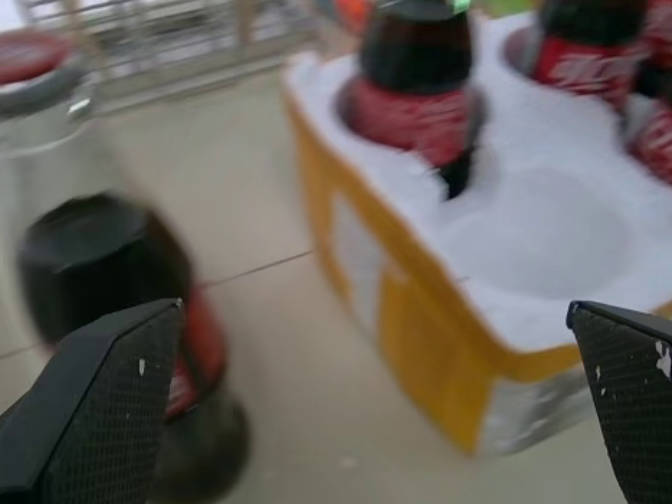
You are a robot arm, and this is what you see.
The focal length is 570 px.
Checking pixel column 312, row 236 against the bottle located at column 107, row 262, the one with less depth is the bottle located at column 107, row 262.
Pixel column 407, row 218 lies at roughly 205 millimetres from the camera.
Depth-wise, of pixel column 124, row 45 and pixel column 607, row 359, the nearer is pixel column 607, row 359.
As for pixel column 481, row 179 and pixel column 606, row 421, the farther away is pixel column 481, row 179.
